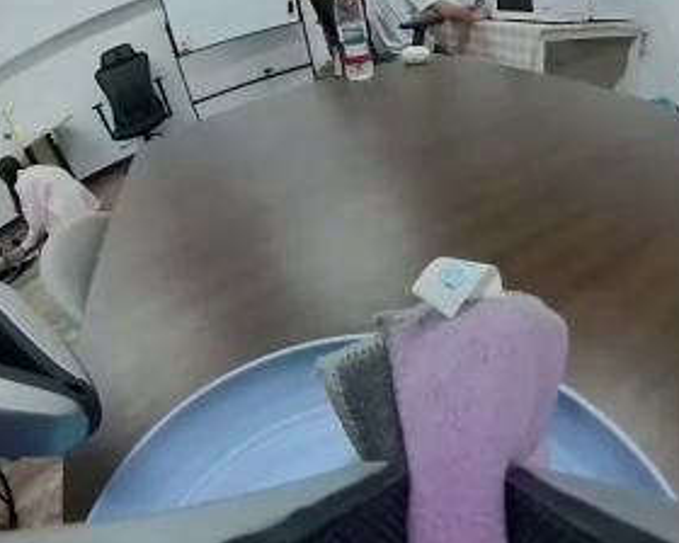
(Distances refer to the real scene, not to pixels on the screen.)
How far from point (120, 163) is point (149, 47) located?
1.166 m

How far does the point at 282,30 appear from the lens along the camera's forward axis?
3.474m

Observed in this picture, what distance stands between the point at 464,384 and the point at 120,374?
26.9 cm

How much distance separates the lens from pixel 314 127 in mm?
589

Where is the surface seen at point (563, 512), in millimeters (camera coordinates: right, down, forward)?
(45, 53, 60)

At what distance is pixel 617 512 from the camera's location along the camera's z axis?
52 mm

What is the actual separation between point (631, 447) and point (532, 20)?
2.171m

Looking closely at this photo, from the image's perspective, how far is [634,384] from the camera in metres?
0.145

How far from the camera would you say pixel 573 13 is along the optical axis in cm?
145.7

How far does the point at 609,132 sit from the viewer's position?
36.7cm

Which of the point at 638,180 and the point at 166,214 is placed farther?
the point at 166,214

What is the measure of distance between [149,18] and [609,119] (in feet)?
13.741

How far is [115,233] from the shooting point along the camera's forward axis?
47.5 centimetres

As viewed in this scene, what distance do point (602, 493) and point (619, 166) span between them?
14.59 inches

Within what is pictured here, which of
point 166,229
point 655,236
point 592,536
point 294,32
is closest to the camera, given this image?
point 592,536

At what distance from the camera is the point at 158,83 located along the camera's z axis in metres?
3.364

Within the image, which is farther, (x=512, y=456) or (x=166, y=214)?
(x=166, y=214)

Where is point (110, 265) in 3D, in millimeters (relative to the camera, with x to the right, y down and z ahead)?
(-261, -8, 410)

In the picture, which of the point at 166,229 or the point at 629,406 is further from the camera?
the point at 166,229

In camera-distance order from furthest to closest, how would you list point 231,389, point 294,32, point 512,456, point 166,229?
point 294,32 > point 166,229 > point 231,389 > point 512,456

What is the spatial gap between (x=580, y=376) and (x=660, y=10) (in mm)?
2870

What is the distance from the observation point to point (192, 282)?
0.332 meters

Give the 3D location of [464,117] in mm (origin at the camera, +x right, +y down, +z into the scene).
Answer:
(170, -225, 485)
